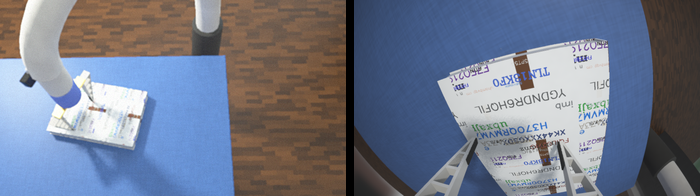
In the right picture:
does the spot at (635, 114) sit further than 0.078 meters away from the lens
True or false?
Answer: true
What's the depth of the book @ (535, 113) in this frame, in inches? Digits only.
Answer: 5.1
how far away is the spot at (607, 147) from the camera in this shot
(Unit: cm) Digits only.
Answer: 19.1
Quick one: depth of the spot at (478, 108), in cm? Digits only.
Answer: 12.8
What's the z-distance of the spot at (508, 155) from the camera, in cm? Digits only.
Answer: 15.7
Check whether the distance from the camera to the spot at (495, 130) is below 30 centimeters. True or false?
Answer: true
